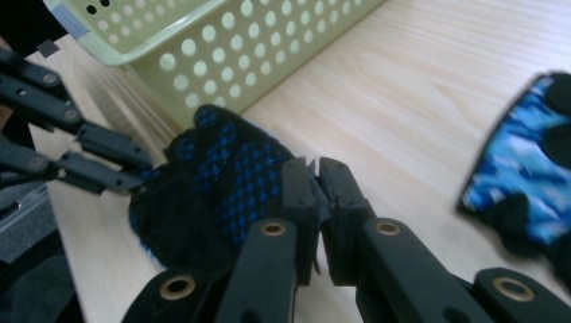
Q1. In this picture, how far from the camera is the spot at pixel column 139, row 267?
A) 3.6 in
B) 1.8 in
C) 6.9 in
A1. C)

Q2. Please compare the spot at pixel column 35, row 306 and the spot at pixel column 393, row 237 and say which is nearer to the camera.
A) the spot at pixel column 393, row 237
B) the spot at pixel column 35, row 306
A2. A)

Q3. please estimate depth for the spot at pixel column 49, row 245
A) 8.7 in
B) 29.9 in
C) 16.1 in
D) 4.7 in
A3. C)

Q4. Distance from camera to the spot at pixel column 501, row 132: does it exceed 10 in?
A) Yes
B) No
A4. B)

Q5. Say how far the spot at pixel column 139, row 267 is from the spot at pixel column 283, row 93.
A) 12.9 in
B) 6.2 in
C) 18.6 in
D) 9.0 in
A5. B)

